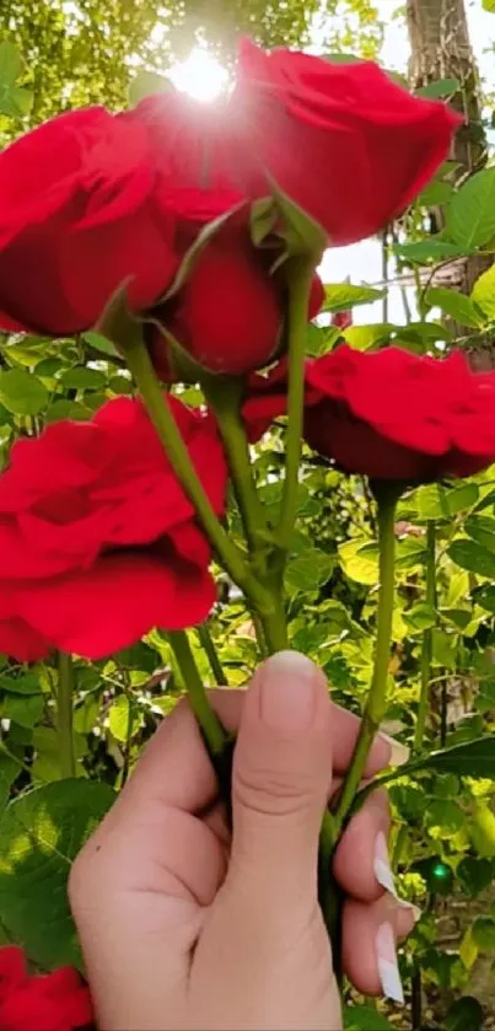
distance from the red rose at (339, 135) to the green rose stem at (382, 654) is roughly 144 mm
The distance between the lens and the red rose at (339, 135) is 437 mm.
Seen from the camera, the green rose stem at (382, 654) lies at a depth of 515 mm.
